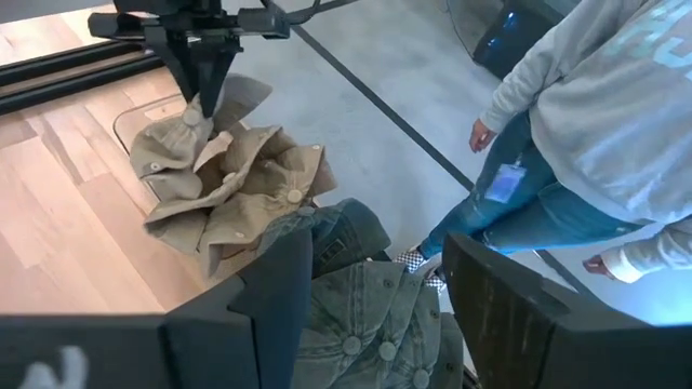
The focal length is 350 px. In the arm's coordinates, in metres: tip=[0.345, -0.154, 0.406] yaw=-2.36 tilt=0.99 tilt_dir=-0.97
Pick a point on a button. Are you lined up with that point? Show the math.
Button: pixel (387, 349)
Spot straight below the gripper: below the picture
Error right in the picture ≈ 0.093 m
Error up in the picture ≈ 0.021 m
Picture right, in the arm's axes = (cos(yaw), sin(yaw)) = (cos(-2.36), sin(-2.36)) = (-0.710, -0.704)
Picture up, in the arm's axes = (-sin(yaw), cos(yaw)) = (0.704, -0.710)
Move = error right * picture right + error up * picture up = 0.093 * (-0.710, -0.704) + 0.021 * (0.704, -0.710) = (-0.051, -0.080) m
Target = tip + move = (0.345, -0.154) + (-0.051, -0.080) = (0.294, -0.234) m
Length of the move = sqrt((-0.051)^2 + (-0.080)^2) = 0.095 m
Lined up (within 0.02 m)? 0.095 >= 0.02, so no
